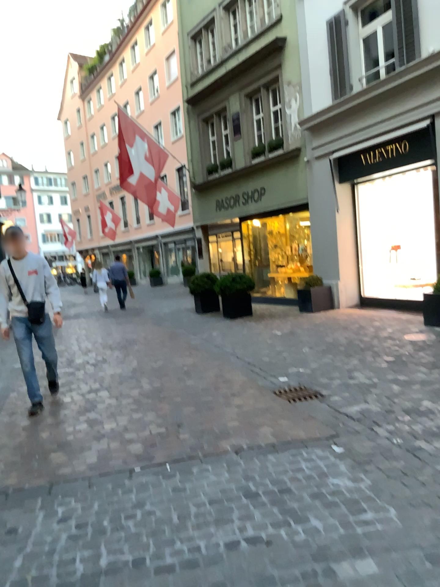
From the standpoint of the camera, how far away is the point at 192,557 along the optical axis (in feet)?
6.91

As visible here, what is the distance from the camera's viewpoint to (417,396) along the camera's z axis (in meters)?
4.05

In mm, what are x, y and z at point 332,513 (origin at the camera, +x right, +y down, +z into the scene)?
(549, 1098, 2383)

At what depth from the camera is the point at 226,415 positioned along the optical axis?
3.95 metres

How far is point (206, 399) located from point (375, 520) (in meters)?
2.25

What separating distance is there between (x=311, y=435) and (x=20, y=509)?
6.20 feet

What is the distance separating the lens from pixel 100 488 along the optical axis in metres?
2.86

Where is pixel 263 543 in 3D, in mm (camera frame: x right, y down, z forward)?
(196, 1129, 2166)

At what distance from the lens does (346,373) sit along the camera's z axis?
4.86 metres

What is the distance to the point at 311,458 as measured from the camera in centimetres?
304

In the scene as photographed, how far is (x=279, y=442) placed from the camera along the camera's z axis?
3.34 meters

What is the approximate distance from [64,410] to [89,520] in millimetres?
2095

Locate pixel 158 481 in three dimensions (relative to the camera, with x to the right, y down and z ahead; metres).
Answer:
(-0.36, 1.13, 2.87)

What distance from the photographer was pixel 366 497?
99.2 inches

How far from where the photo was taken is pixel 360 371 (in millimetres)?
4887
